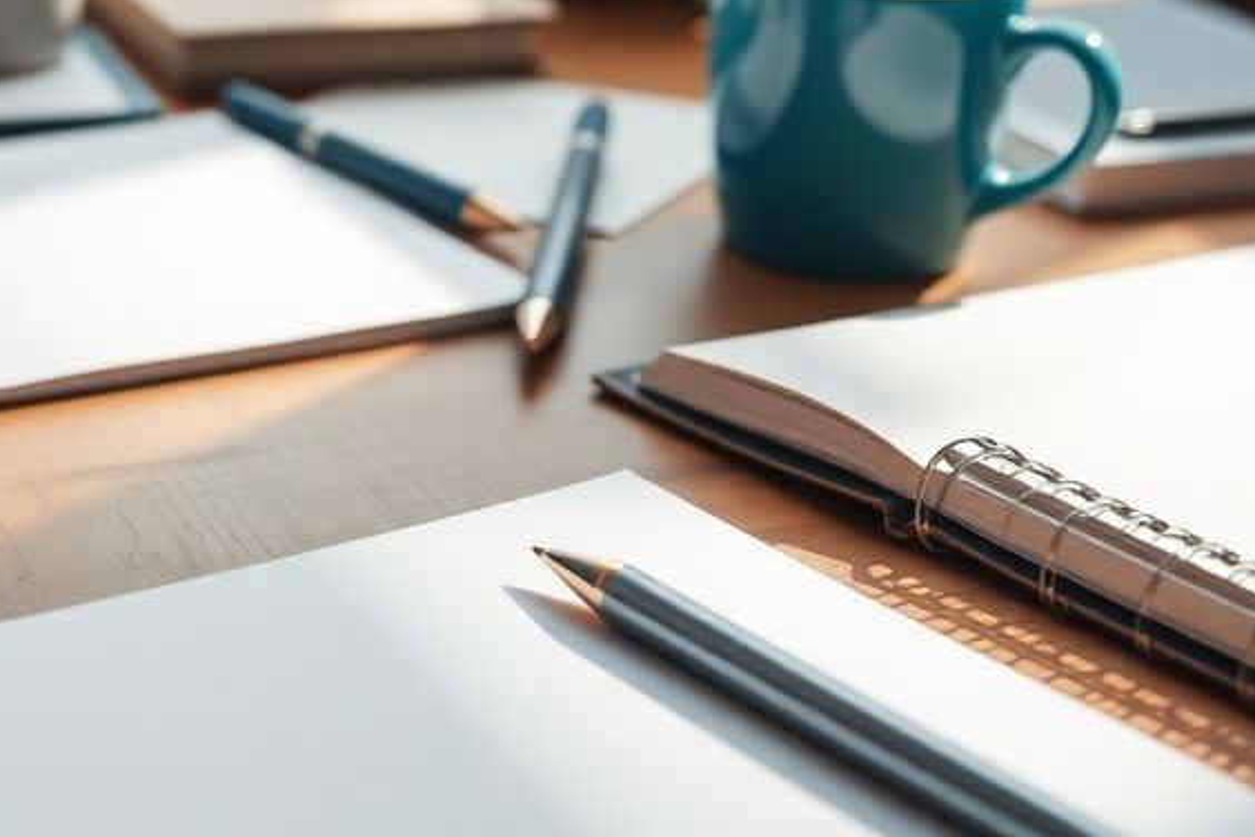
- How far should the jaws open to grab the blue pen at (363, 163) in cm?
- 1.1cm wide.
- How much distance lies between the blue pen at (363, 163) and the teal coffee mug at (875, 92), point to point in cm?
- Roughly 17.1cm.
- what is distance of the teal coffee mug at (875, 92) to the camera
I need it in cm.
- 94.2cm, roughly.
